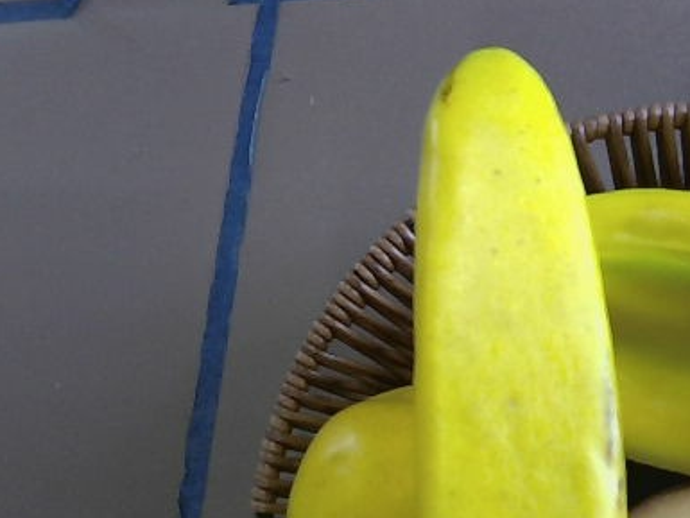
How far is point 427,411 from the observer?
148mm

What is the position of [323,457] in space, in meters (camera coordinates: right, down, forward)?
(-0.005, 0.045, 0.188)

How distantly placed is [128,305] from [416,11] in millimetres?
150

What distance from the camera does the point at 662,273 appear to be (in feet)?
0.578

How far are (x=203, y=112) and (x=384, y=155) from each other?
0.078m

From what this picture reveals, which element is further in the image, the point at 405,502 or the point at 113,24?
the point at 113,24

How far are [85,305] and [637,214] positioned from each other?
21.3 centimetres

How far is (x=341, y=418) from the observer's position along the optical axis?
0.196 meters

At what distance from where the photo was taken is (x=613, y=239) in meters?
0.191

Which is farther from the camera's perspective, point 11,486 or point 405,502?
point 11,486

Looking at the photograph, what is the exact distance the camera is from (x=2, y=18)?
14.86 inches

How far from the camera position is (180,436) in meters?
0.293

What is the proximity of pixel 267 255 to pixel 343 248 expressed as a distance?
1.13 inches

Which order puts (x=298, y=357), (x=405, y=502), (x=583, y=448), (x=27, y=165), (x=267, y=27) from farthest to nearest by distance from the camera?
(x=27, y=165), (x=267, y=27), (x=298, y=357), (x=405, y=502), (x=583, y=448)

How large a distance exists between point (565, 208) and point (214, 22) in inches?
8.51

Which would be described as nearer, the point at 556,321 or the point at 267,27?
the point at 556,321

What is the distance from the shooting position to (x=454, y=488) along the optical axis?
0.142 m

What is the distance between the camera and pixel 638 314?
0.586 ft

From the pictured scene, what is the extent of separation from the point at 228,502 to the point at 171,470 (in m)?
0.025

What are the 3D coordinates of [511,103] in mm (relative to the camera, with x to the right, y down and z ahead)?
(34, -32, 170)

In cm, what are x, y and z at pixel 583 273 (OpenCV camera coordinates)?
(4.4, 0.3, 15.1)

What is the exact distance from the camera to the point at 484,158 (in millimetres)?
163

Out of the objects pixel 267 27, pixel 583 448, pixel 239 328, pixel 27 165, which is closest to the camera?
pixel 583 448
